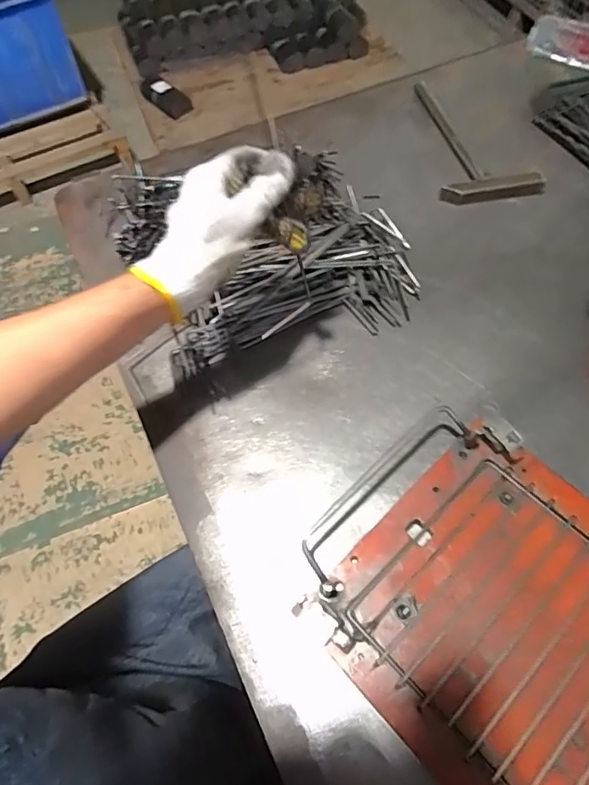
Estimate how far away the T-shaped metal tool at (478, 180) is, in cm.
68.1
